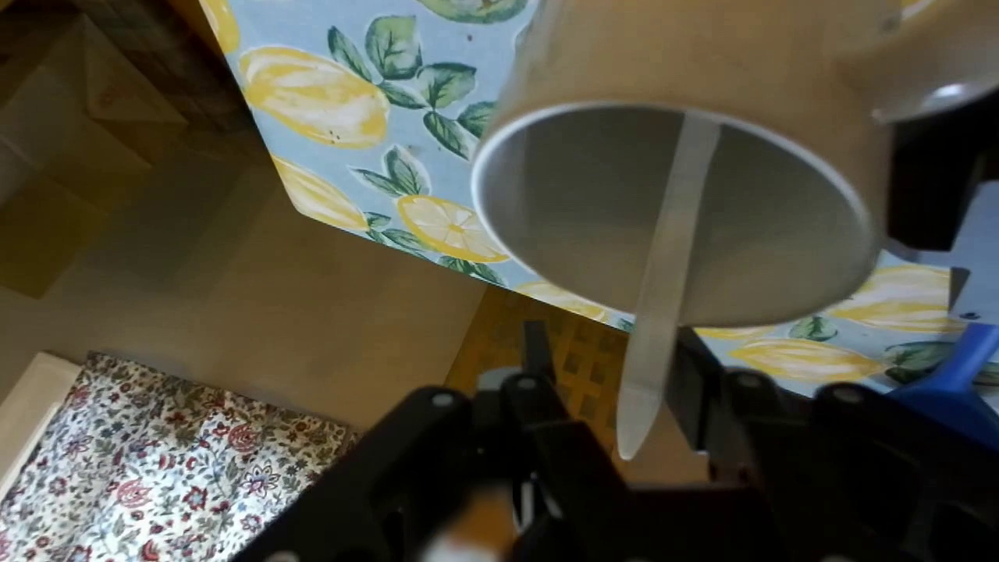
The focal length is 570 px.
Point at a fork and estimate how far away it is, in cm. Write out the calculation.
Location: (663, 296)
Endpoints: (641, 285), (683, 294)
Apparent size = sqrt((683 - 641)^2 + (294 - 285)^2) = 43 px
True size: about 1.0 cm
Depth = focal length * true size / apparent size = 570 * 1.0 / 43 = 13.3 cm
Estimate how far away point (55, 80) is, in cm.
83.5
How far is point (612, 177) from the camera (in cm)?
16.6
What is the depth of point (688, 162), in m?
0.144
